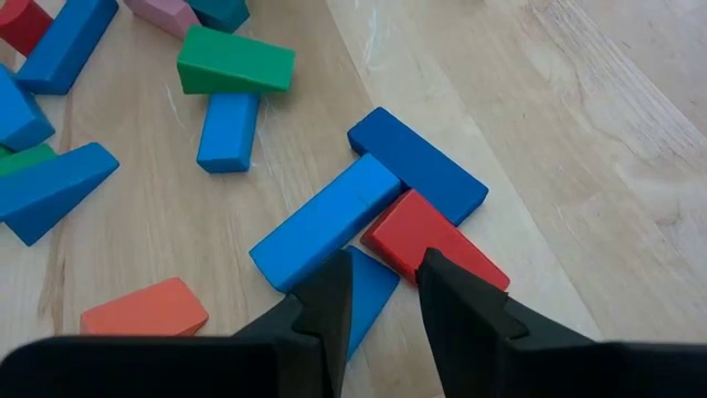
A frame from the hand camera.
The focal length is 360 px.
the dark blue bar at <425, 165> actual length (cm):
7
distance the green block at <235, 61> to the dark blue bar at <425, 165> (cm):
12
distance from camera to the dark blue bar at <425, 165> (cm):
17
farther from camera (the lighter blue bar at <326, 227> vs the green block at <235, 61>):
green block
